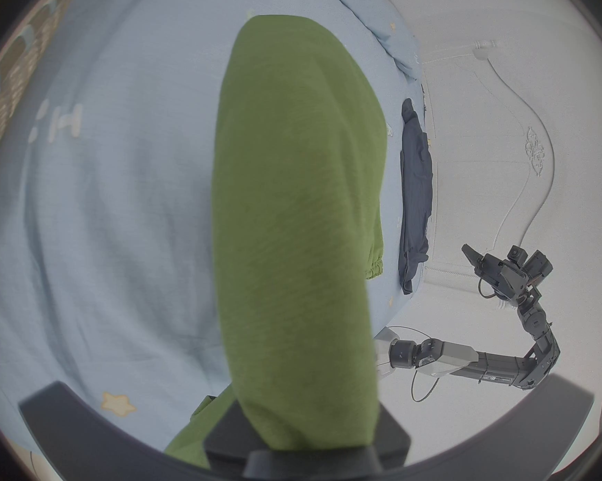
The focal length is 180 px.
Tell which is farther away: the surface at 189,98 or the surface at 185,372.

The surface at 185,372

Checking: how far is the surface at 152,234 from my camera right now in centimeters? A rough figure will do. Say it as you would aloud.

Eleven centimetres

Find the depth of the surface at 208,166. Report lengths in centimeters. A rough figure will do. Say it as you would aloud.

Thirteen centimetres

